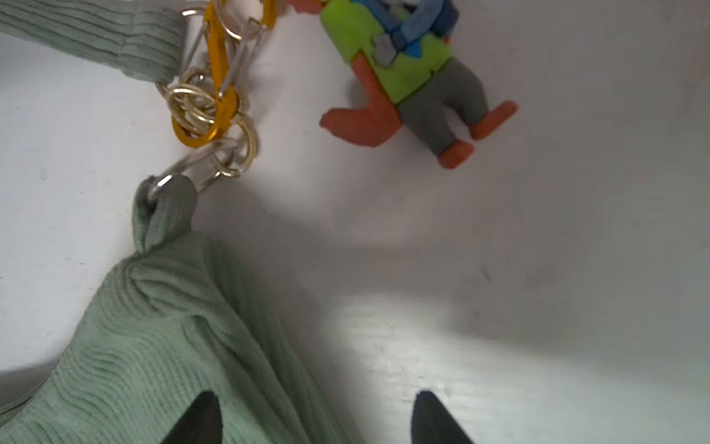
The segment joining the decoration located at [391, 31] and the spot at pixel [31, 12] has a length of 13.1 centimetres.
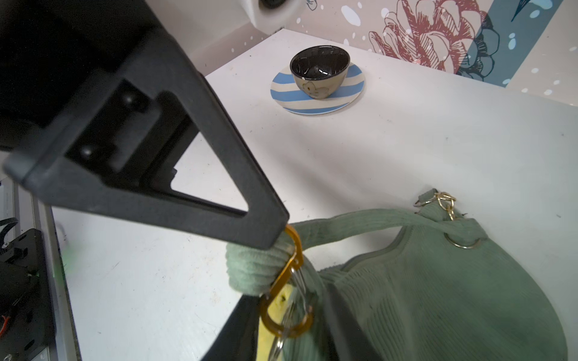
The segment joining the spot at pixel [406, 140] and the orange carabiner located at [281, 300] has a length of 33.5 centimetres.
